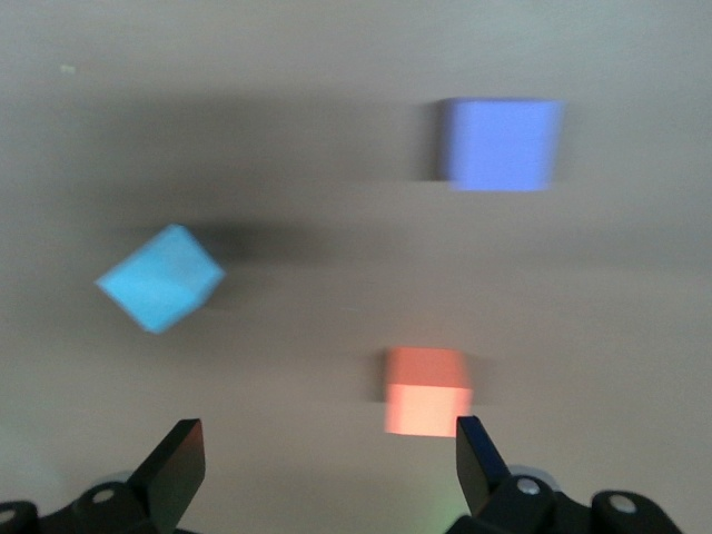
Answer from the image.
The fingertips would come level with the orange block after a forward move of 0.22 m.
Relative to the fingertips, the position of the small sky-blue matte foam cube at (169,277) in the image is higher.
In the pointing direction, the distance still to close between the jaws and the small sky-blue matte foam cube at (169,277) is 0.19 m.
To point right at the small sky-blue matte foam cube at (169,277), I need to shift 0.14 m left and 0.03 m up.
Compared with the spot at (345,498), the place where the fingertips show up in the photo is higher.
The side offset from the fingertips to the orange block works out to 0.08 m right.
